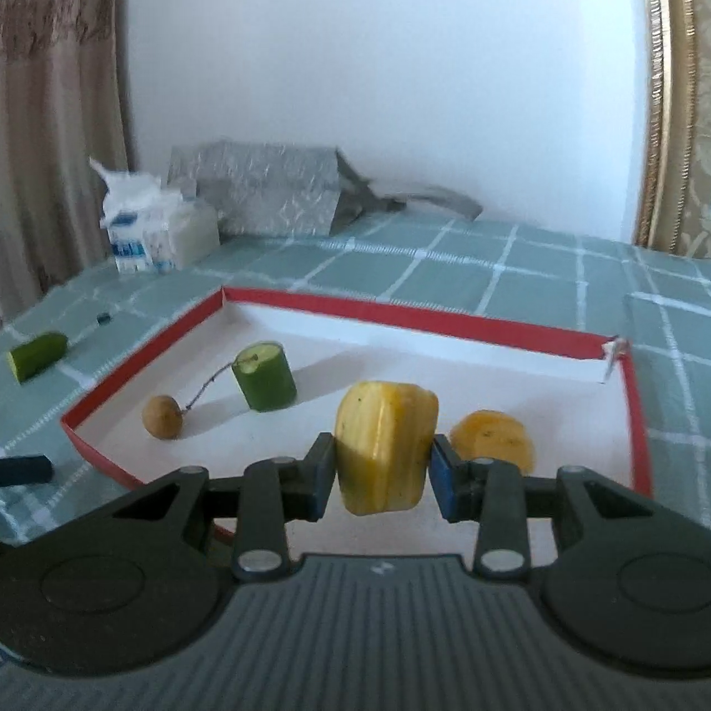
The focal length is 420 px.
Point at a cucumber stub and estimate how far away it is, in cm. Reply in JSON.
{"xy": [262, 373], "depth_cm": 23.7}
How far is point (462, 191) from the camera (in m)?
0.728
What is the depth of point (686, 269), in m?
0.438
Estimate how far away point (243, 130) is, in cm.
82.7
